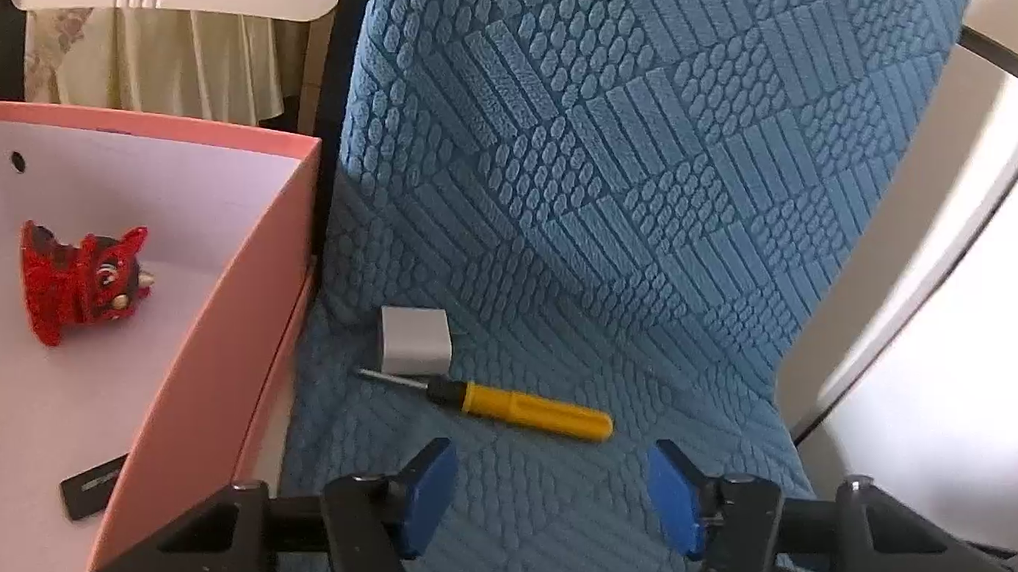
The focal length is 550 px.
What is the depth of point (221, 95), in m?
0.659
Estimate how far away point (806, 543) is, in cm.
8.8
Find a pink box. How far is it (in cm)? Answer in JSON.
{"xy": [177, 383], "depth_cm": 14.5}
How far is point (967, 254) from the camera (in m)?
0.368
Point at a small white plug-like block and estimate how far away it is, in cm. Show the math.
Pixel: (413, 337)
Opposite edges: (380, 340), (450, 340)
Span in the image = 450 - 380 = 70 px
Actual span ≈ 4.3 cm
Depth = focal length * actual span / span in the image = 550 * 4.3 / 70 = 33.8 cm
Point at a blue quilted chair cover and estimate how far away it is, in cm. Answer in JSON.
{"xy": [637, 95], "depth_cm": 28.2}
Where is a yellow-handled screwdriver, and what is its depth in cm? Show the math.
Pixel: (573, 420)
Opposite edges: (362, 375), (612, 428)
Span in the image = sqrt((612 - 362)^2 + (428 - 375)^2) = 256 px
Actual span ≈ 15.7 cm
Depth = focal length * actual span / span in the image = 550 * 15.7 / 256 = 33.7 cm
